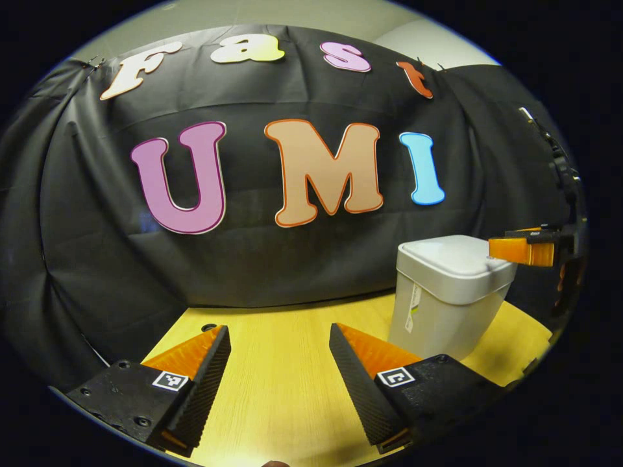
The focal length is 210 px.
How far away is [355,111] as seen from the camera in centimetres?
51.1

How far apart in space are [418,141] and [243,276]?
0.736 metres

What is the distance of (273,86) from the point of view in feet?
1.473

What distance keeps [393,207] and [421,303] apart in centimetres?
35.5

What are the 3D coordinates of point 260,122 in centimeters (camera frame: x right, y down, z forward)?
(-11.7, -32.1, 44.7)

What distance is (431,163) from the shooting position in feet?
1.880

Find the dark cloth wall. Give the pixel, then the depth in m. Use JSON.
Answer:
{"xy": [252, 259], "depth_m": 0.523}

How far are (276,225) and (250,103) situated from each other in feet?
1.272

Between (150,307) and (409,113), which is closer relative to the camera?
(150,307)

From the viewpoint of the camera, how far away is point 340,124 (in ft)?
1.670

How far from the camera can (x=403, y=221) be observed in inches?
22.40

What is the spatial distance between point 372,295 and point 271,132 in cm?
62.4

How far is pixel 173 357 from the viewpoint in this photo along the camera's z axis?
7.7 centimetres

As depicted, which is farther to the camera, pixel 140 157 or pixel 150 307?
pixel 150 307

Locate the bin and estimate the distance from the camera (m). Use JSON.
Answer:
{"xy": [447, 298], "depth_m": 0.224}

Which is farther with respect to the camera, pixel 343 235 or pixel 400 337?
pixel 343 235

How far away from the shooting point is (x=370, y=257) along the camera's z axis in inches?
23.87

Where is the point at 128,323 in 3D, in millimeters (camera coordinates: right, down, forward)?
(-540, 318, 388)

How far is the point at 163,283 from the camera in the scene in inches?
19.29
